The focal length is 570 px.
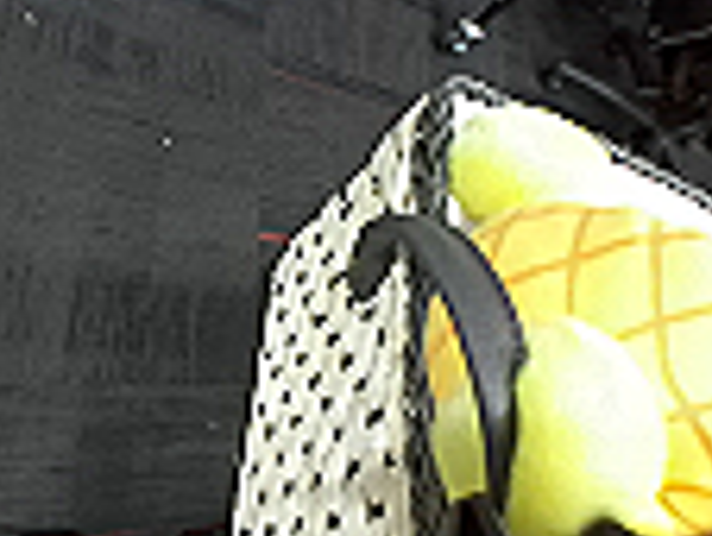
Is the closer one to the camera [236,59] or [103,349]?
[103,349]

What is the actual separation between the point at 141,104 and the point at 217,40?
0.650 feet

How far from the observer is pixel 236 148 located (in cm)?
99.7

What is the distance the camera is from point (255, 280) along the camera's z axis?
94.9cm

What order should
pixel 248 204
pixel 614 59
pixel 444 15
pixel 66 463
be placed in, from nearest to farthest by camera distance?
pixel 66 463, pixel 248 204, pixel 444 15, pixel 614 59

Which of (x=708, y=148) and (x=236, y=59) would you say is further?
(x=708, y=148)

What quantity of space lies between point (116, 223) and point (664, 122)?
1.356m

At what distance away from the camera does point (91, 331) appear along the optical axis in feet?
2.655

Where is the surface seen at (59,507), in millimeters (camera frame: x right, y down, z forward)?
(-369, 301, 736)

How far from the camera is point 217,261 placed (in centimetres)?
92.5

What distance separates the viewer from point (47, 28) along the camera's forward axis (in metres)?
0.889

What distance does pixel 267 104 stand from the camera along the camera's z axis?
1.051m

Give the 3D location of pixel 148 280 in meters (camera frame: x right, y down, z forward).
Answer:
(-0.304, 0.019, 0.865)

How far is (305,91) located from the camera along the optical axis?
110.2cm

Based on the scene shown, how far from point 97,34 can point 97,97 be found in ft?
0.356

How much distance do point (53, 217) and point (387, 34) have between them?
2.578 ft

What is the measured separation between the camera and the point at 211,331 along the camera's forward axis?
2.920ft
